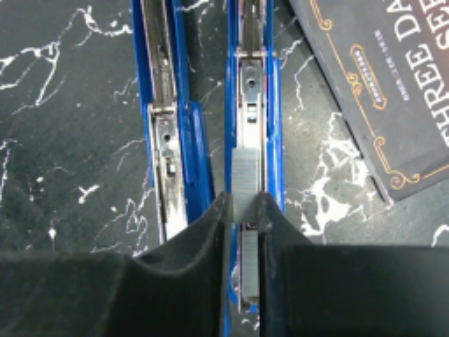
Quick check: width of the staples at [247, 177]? Best guess: 14 mm.
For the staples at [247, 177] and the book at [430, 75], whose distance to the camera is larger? Looks like the book.
